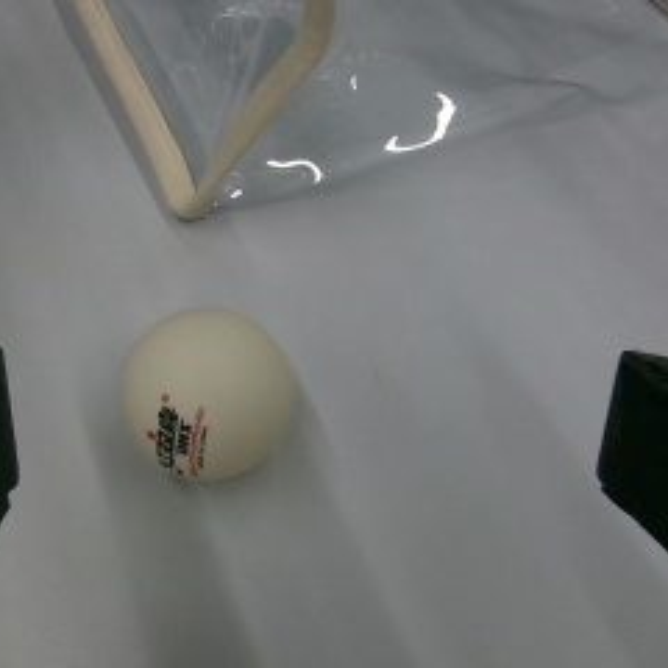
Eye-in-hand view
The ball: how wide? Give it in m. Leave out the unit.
0.038

